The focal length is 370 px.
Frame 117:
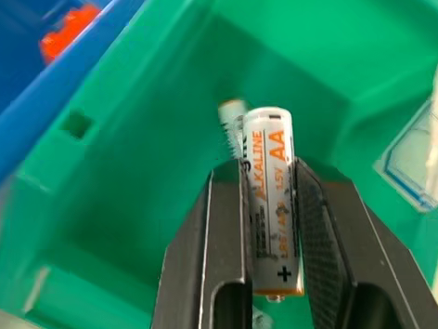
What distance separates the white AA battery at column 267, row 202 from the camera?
89 mm.
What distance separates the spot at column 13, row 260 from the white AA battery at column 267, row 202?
67 mm.
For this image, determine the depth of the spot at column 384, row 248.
64 mm.
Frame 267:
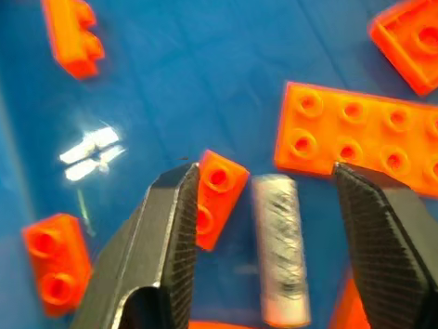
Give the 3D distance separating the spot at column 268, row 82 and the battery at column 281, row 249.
65 mm.
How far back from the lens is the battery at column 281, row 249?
121 mm.
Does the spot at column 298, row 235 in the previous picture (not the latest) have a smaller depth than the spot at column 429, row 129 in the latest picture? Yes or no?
Yes.
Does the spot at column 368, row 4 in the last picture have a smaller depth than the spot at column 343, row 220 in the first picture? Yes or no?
No.
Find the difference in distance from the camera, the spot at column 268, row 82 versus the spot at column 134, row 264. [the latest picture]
79 mm.
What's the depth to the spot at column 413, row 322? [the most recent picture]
67 mm.
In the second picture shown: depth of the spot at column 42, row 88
150 mm.
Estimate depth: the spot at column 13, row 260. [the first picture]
94 mm.
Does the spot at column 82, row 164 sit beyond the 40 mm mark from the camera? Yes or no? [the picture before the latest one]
Yes.
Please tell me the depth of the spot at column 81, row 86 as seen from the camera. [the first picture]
89 mm.
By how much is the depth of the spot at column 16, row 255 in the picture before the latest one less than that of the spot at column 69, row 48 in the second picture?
45 mm.
